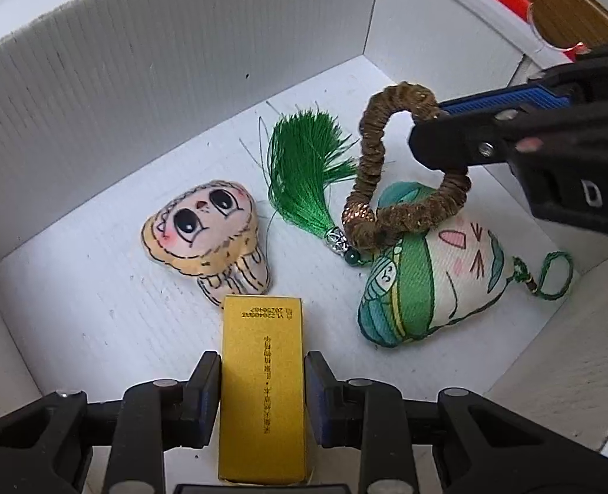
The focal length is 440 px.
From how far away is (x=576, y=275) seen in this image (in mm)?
220

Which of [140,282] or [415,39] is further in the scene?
[415,39]

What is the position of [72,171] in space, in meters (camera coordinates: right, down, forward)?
(-0.110, -0.037, 0.189)

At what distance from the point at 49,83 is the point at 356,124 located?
16.7 centimetres

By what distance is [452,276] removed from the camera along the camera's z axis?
0.547ft

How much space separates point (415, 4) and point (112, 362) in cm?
24.0

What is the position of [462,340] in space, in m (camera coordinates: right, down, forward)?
(0.077, 0.044, 0.200)

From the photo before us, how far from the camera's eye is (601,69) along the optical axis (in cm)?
12.5

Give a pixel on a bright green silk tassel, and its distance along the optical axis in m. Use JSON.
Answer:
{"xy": [304, 171], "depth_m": 0.229}

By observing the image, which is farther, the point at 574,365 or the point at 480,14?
the point at 480,14

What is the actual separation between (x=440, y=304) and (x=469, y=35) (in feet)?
0.450

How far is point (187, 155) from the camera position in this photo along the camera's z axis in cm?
23.0

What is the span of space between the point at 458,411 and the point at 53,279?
0.190 m

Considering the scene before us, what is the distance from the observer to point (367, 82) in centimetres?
26.6

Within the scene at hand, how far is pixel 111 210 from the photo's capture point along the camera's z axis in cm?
21.2

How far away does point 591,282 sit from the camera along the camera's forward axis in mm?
195

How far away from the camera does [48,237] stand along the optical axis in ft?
0.660
